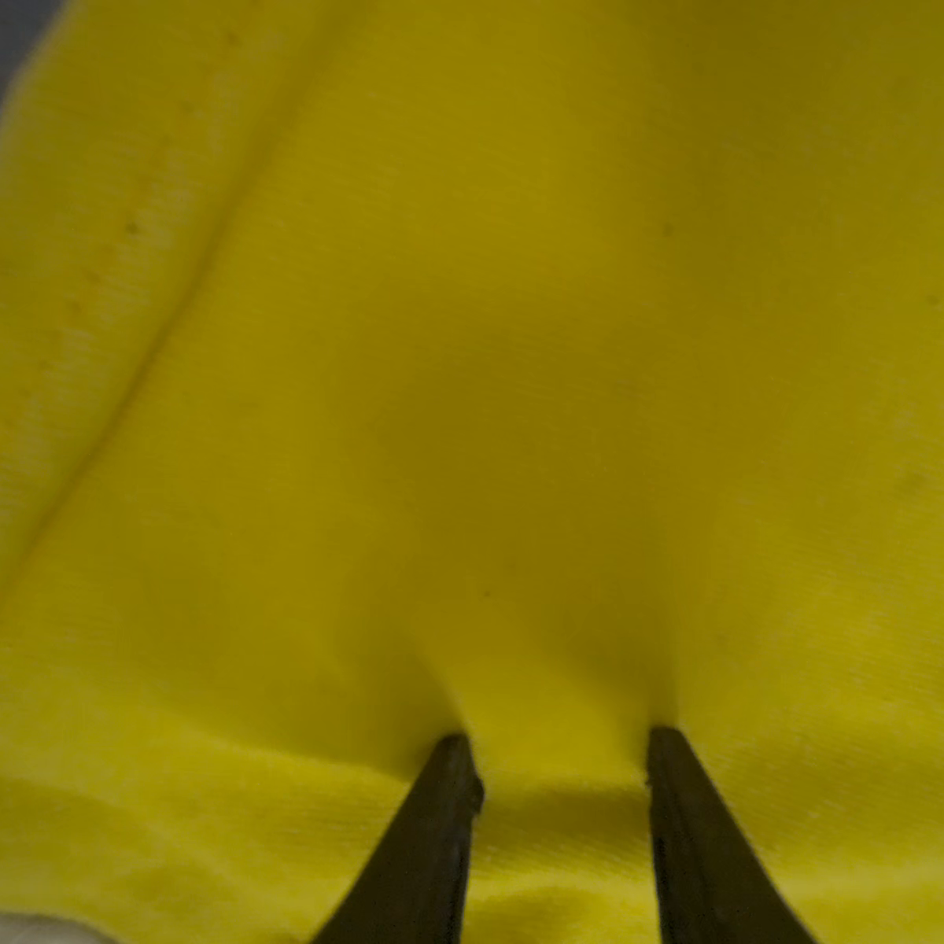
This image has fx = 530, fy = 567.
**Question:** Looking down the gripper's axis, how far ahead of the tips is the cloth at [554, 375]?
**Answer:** 0.9 cm along the approach axis.

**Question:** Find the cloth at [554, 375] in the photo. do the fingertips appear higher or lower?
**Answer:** The fingertips are lower in the photo.

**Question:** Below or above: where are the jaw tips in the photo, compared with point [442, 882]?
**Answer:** The jaw tips appear above point [442, 882] in the photo.

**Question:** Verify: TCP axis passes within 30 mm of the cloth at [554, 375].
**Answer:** no

